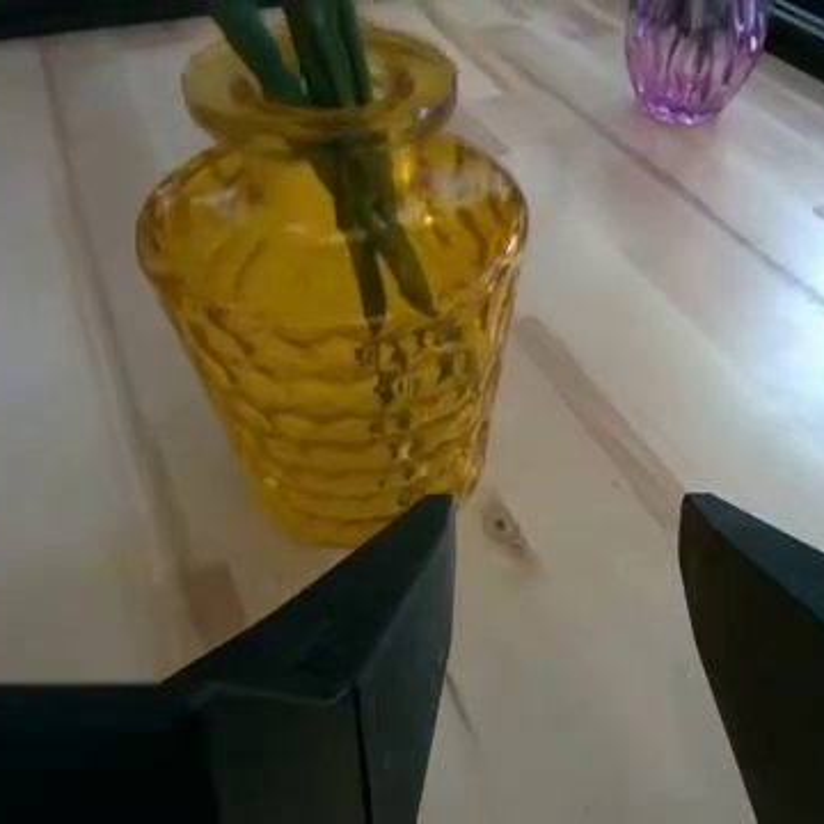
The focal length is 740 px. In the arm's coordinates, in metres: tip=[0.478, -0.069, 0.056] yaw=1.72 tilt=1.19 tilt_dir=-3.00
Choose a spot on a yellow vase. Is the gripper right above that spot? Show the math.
Yellow vase: at (344, 358)
Where the gripper would land: (558, 710)
Gap right in the image: about -0.040 m
Gap up in the image: about 0.030 m
Image right, in the arm's axes = (cos(yaw), sin(yaw)) = (cos(1.72), sin(1.72)) = (-0.149, 0.989)
Image up, in the arm's axes = (-sin(yaw), cos(yaw)) = (-0.989, -0.149)
Move = gap right * image right + gap up * image up = -0.040 * (-0.149, 0.989) + 0.030 * (-0.989, -0.149) = (-0.024, -0.044) m
Target = tip + move = (0.478, -0.069) + (-0.024, -0.044) = (0.454, -0.113) m
Length of the move = sqrt((-0.024)^2 + (-0.044)^2) = 0.050 m
Lined up (within 0.02 m)? 0.050 >= 0.02, so no
